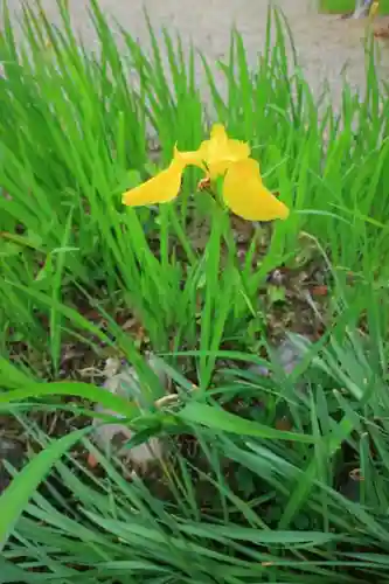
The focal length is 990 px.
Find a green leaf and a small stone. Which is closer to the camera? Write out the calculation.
Green leaf: pixel (235, 423), depth ≈ 49.7 cm
Small stone: pixel (120, 431), depth ≈ 66.6 cm
Depths: 49.7 < 66.6
Closer to the camera: green leaf
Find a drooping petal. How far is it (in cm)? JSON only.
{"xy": [250, 193], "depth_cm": 51.5}
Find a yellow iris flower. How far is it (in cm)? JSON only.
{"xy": [214, 167], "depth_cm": 52.7}
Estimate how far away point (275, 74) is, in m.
0.849
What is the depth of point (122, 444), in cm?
66.2
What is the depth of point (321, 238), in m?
0.775
